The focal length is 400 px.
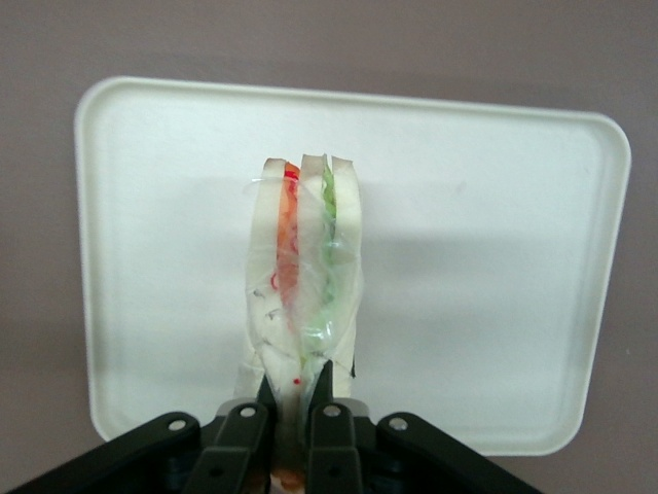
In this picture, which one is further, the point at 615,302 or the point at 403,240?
the point at 615,302

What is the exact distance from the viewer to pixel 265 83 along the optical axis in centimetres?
26.6

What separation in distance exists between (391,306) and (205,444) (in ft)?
0.677

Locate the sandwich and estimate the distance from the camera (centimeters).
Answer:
(303, 278), 14.4 centimeters

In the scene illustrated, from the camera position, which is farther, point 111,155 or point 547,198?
point 547,198

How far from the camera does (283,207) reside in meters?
0.152

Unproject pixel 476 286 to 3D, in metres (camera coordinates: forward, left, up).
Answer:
(0.301, -0.109, -0.026)

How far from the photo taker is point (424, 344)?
1.007 feet

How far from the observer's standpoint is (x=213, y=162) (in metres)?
0.272

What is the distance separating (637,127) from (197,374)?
1.215ft

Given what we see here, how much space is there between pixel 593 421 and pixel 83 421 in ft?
1.337

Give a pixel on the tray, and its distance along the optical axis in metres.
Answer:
[155, 257], 0.280 metres

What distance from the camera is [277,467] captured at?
0.127m

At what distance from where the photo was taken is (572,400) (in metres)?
0.324

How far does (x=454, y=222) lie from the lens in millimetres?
291

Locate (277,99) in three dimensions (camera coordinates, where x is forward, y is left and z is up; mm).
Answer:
(267, 37, 103)

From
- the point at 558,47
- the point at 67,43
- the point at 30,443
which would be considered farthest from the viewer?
the point at 30,443

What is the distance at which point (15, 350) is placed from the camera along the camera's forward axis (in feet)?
0.941

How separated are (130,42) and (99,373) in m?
0.231
